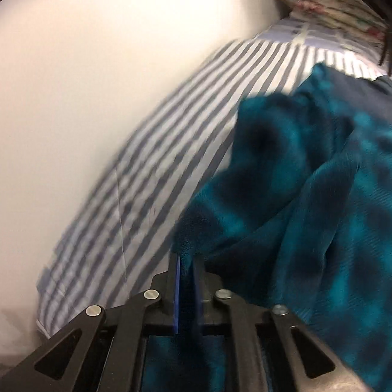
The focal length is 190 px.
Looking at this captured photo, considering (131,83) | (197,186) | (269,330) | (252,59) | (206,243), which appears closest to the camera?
(269,330)

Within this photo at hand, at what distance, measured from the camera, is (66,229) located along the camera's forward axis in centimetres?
24.0

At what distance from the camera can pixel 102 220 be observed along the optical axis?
0.222 meters

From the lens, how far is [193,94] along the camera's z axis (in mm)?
296

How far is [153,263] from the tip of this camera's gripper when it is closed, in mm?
67

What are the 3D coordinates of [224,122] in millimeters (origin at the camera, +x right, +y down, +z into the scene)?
(41, -104, 242)

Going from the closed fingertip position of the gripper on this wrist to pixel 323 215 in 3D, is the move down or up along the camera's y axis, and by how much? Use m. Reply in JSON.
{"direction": "up", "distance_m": 0.031}

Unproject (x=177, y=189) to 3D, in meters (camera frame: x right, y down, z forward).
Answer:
(-0.022, -0.008, 0.211)

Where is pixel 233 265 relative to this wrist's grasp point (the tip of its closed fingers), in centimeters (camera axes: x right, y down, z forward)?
(3.9, 0.6, 0.1)

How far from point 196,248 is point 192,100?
250mm

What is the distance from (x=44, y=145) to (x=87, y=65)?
0.417 feet

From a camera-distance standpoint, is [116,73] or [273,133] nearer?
[273,133]

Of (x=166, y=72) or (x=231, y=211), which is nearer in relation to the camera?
(x=231, y=211)

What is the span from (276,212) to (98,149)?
10.25 inches

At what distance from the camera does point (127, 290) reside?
0.171 m

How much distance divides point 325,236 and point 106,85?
32.1 cm

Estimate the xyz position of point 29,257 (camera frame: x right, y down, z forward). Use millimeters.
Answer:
(-267, 96, 192)

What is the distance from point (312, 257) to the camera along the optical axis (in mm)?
115

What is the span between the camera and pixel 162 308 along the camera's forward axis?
0.235 ft

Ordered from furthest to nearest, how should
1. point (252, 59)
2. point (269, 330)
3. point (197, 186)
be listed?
point (252, 59) → point (197, 186) → point (269, 330)

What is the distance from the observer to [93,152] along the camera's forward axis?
0.249m

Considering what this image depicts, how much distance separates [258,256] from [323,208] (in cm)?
6.6

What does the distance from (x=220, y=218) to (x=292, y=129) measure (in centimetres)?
12.5

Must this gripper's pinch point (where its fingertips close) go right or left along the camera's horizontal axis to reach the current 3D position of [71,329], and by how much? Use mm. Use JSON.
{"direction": "left", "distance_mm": 39}

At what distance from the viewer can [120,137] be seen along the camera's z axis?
0.919ft

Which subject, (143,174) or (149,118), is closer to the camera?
(143,174)

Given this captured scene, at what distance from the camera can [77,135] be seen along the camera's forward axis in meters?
0.215
